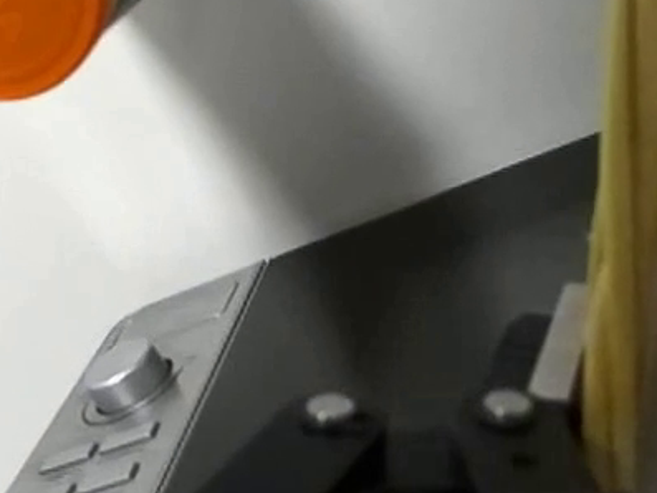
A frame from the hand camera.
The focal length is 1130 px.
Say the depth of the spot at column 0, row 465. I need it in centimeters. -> 58.9 cm.
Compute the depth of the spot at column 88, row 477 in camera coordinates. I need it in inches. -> 15.4 in.
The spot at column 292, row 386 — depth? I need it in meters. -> 0.377 m.
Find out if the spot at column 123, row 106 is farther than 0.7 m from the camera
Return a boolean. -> False
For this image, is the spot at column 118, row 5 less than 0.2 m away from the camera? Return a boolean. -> False
